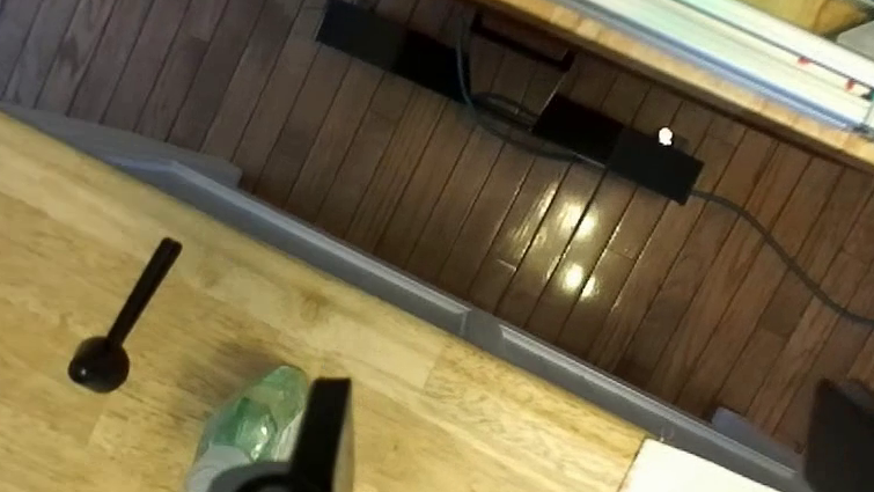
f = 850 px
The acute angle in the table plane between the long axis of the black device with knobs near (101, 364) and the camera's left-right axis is 65 degrees.
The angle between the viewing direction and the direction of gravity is 3 degrees.
